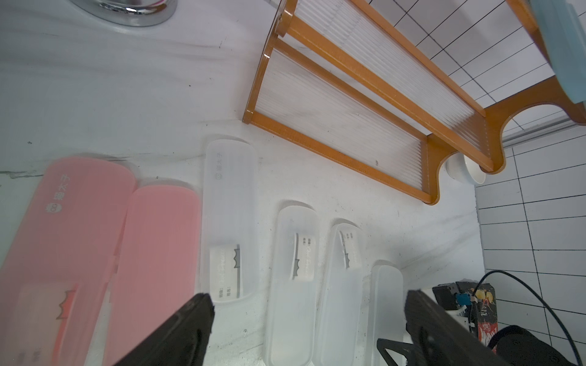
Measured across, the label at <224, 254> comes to 39 millimetres.
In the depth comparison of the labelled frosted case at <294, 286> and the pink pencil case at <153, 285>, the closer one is the pink pencil case.
